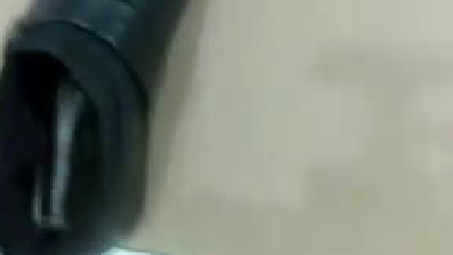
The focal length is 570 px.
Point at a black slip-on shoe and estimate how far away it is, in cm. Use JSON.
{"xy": [85, 55], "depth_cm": 23.8}
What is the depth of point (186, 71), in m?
0.323
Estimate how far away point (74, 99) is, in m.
0.248
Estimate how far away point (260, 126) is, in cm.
31.5
